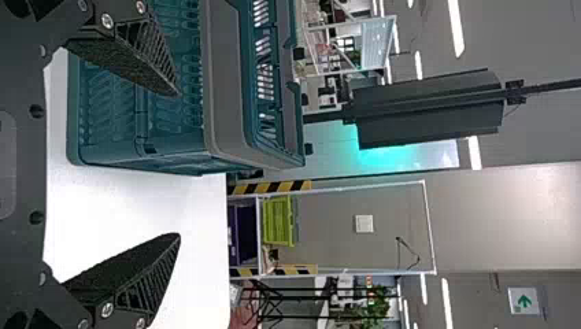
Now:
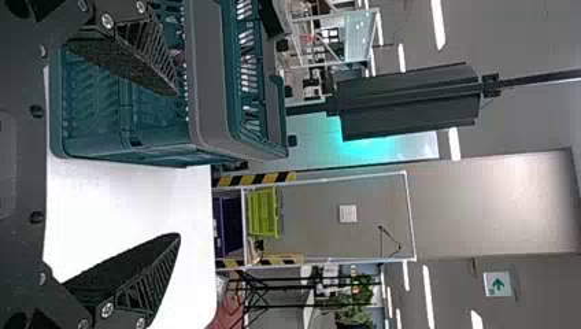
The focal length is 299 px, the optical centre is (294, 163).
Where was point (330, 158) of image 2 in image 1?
[346, 167]
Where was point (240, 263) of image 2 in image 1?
[254, 272]
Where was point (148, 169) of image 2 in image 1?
[163, 176]
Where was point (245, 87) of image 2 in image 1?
[262, 94]
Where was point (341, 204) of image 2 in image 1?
[358, 214]
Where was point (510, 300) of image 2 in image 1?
[538, 319]
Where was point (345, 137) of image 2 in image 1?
[362, 145]
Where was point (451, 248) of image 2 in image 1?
[473, 262]
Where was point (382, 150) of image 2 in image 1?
[400, 158]
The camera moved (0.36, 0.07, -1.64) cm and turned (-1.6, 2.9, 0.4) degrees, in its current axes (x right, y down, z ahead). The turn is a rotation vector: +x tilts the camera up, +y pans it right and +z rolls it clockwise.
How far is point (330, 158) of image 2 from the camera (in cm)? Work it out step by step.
Same point in image 1: (346, 167)
Lens distortion: small
With the camera's turn undone = (346, 167) rotated by (1.6, -2.9, -0.4) degrees = (331, 158)
Shift in x = 331 − 330 = 1 px, too small to triangulate
Depth ≈ 233.4 cm
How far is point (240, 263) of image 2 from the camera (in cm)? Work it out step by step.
Same point in image 1: (254, 272)
Lens distortion: small
With the camera's turn undone = (254, 272) rotated by (1.6, -2.9, -0.4) degrees = (240, 264)
Shift in y = 264 − 263 = 1 px, too small to triangulate
Depth ≈ 209.8 cm
